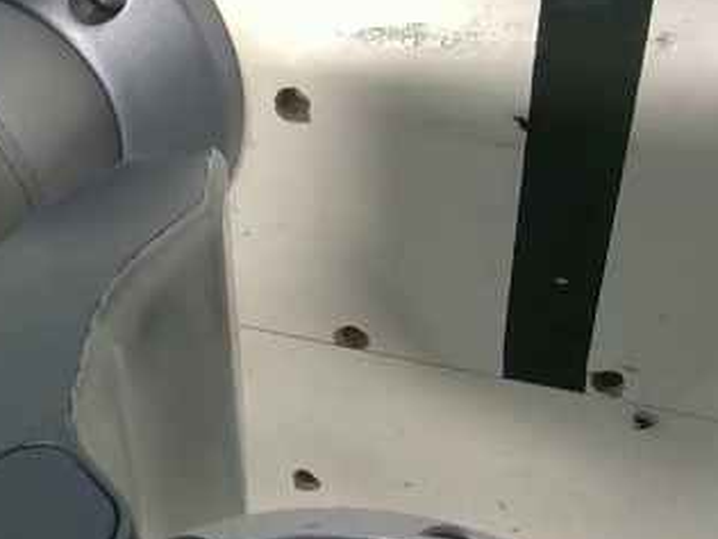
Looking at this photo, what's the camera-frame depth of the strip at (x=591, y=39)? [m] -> 0.180 m
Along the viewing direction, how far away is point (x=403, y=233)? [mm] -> 220 mm
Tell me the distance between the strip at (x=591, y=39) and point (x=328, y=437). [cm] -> 14.4 cm
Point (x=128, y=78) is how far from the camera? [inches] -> 7.4 in
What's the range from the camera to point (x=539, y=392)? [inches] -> 9.4 in
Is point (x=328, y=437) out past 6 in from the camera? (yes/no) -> yes
